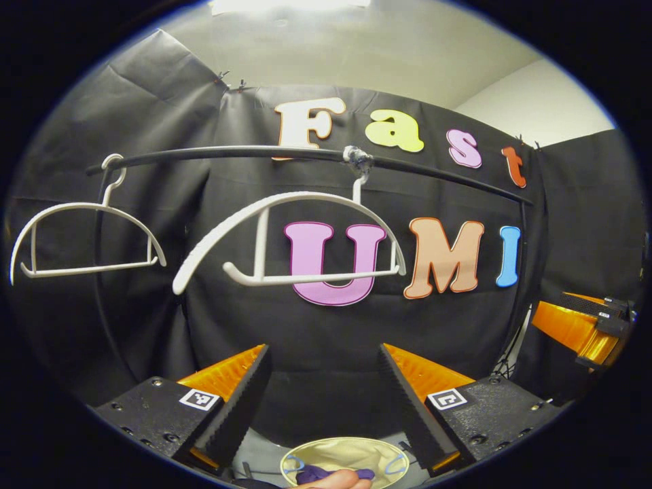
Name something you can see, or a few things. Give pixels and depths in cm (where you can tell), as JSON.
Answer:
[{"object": "cream laundry hamper", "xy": [299, 451]}, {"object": "black rail", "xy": [231, 151], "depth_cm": 22.0}, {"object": "purple garment", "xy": [326, 473]}]

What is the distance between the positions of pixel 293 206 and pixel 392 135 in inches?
18.21

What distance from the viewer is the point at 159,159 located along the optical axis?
196 millimetres

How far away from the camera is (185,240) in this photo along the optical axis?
21.33 inches

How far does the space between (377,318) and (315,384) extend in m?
0.361

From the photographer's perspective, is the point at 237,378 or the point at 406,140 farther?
the point at 406,140

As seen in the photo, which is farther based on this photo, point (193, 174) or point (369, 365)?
point (369, 365)

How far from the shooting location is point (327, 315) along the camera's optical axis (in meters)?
0.611

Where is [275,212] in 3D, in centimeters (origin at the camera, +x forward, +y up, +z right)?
(62.2, 10.8, -14.9)

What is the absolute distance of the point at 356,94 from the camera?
0.693m

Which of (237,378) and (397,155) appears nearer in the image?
(237,378)

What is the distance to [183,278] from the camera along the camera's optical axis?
3.70 inches

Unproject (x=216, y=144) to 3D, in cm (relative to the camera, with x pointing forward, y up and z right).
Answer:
(60.8, 39.6, -38.0)

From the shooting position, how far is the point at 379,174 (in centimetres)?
63.4

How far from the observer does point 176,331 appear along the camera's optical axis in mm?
488

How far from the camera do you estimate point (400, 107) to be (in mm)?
691

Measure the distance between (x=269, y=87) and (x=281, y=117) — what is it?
28.4 cm

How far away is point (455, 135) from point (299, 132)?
0.648 meters
